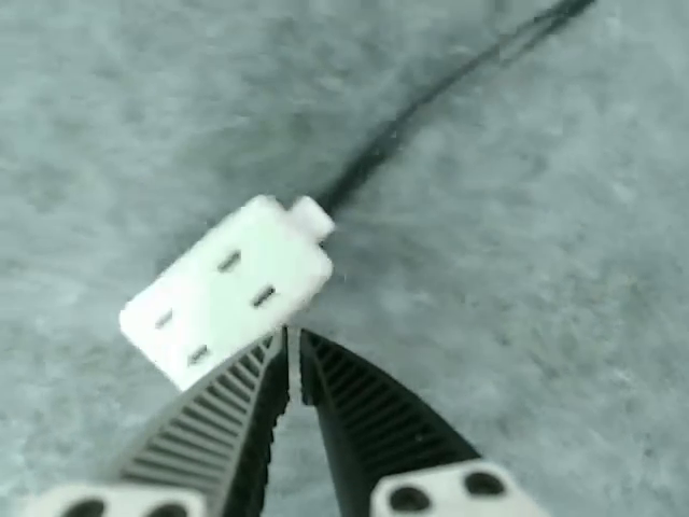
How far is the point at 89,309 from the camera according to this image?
0.130 metres

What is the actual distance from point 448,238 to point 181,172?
7.0 cm

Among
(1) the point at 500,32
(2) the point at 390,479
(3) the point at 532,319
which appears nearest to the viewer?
(2) the point at 390,479

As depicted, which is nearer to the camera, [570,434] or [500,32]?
[500,32]

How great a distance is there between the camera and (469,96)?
0.115m

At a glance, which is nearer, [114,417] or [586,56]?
[586,56]

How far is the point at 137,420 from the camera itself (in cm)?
13.8

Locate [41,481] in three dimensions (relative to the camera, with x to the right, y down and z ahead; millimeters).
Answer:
(-85, 67, 143)

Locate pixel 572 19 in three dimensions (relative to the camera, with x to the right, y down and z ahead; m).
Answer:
(0.053, -0.052, 0.110)

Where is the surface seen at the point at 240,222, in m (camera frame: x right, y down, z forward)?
(-0.021, -0.007, 0.110)

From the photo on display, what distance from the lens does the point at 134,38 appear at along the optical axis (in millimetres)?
111

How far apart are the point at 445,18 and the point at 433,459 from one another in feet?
0.299

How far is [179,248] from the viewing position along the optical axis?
0.416ft

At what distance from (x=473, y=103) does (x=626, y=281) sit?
0.064 metres

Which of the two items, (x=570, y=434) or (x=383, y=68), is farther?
(x=570, y=434)

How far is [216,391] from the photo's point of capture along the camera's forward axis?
9.8cm

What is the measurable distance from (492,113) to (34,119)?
108mm

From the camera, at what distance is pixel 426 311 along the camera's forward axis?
13.2 centimetres

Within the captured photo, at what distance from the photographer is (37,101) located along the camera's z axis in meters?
0.115

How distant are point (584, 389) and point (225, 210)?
110 mm

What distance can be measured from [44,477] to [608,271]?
168 millimetres

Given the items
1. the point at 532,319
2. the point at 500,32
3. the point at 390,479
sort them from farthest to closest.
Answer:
the point at 532,319 > the point at 500,32 > the point at 390,479

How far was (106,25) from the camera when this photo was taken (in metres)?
0.110
